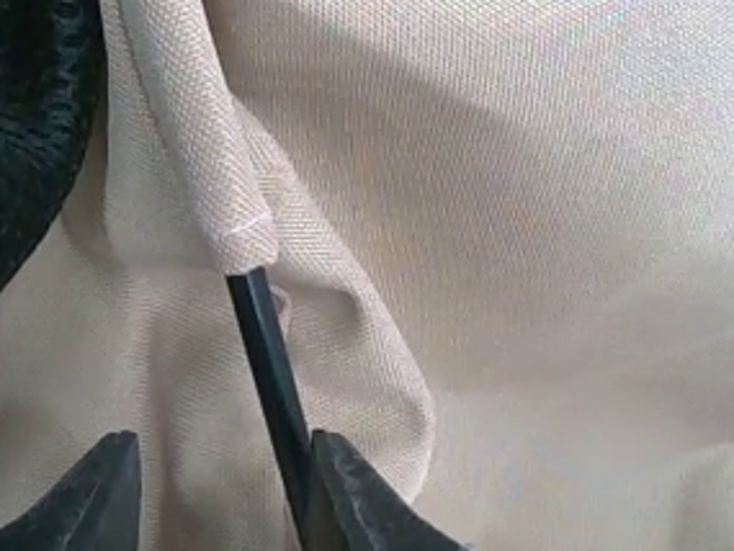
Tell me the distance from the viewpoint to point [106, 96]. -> ~15.4 cm.
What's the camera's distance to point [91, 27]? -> ~14.8 cm.
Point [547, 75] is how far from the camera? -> ~16.4 cm.
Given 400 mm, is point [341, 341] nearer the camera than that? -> Yep.
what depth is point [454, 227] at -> ~18.6 cm.
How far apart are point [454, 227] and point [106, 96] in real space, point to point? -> ~6.7 cm.
